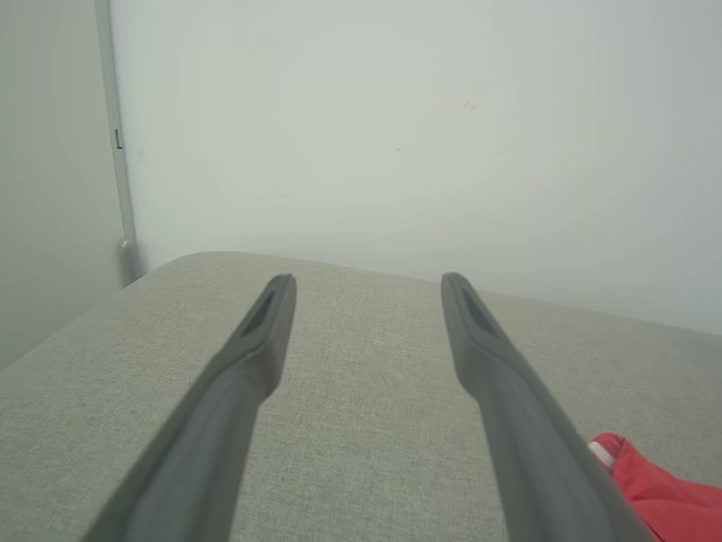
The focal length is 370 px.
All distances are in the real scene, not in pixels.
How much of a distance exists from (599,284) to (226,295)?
2.242 ft

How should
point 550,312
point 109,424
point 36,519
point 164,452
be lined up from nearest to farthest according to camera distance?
point 164,452 → point 36,519 → point 109,424 → point 550,312

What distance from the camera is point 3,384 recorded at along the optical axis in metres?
0.311

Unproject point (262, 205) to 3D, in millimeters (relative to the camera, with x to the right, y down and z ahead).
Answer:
(-200, -137, 767)

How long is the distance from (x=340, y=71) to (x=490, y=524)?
0.662 metres

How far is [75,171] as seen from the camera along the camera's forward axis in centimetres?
67.4

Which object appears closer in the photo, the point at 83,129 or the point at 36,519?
the point at 36,519

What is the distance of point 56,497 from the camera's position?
224 millimetres

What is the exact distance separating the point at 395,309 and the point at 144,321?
0.888 ft

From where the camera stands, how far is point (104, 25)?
0.652m

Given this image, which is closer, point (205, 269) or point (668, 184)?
point (205, 269)

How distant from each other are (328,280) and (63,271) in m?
0.535

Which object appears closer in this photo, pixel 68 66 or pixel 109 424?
pixel 109 424

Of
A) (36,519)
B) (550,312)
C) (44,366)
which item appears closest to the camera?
(36,519)

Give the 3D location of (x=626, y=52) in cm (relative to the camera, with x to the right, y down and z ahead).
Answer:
(43.1, -35.6, 54.8)

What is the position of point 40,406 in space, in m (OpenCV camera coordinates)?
(-0.242, 0.102, 0.285)

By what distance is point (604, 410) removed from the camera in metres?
0.319

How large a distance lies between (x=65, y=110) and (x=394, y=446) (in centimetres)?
74.7

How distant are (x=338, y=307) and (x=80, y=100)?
24.21 inches

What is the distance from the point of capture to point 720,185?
0.598 m

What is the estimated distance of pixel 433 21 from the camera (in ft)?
1.903

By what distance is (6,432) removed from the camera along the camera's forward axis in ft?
0.867

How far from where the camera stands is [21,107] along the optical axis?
0.554m
